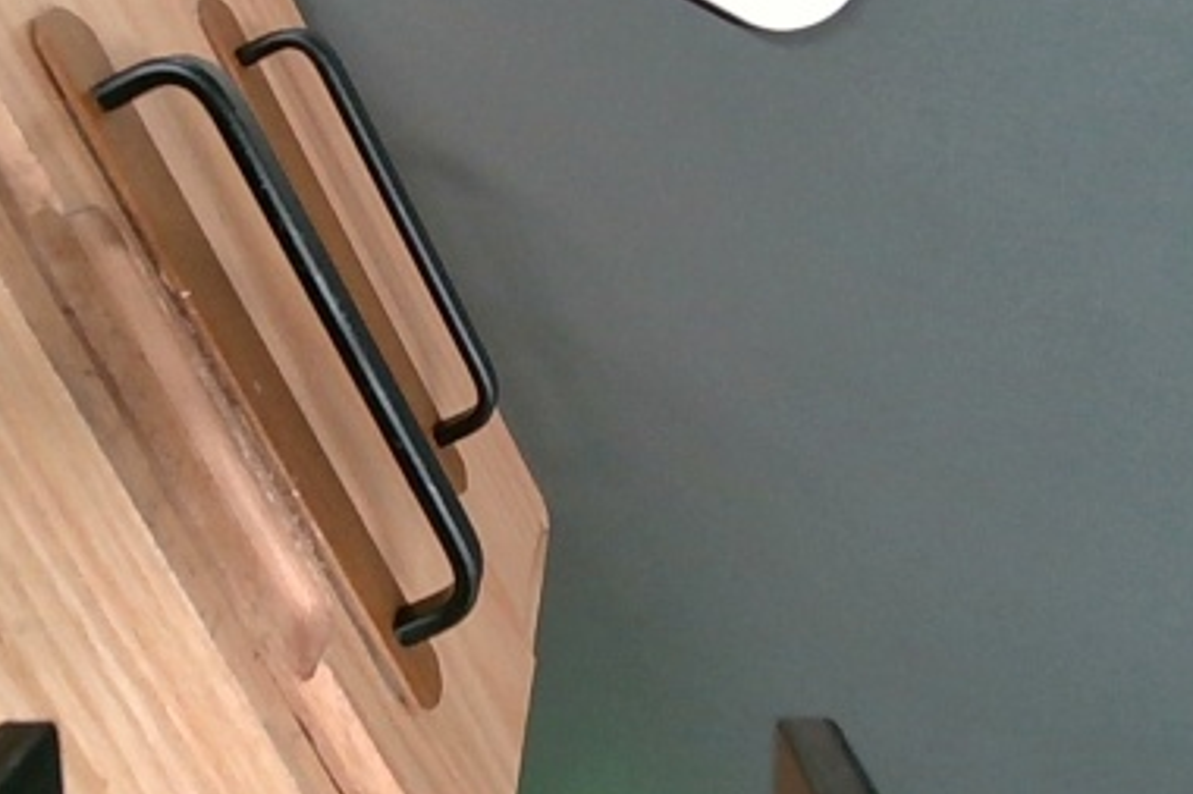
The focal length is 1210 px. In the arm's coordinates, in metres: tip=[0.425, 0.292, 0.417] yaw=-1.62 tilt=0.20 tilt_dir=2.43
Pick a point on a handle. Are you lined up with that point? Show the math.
Handle: pixel (186, 73)
Spot straight below the gripper: (576, 184)
Gap right in the picture ≈ -0.079 m
Gap up in the picture ≈ 0.073 m
Picture right, in the arm's axes = (cos(yaw), sin(yaw)) = (cos(-1.62), sin(-1.62)) = (-0.049, -0.999)
Picture up, in the arm's axes = (-sin(yaw), cos(yaw)) = (0.999, -0.049)
Move = gap right × picture right + gap up × picture up = -0.079 × (-0.049, -0.999) + 0.073 × (0.999, -0.049) = (0.077, 0.075) m
Goal = tip + move = (0.425, 0.292) + (0.077, 0.075) = (0.502, 0.367) m
Distance to move = √(0.077² + 0.075²) = 0.107 m
Lined up (within 0.02 m)? 0.107 ≥ 0.02, so no
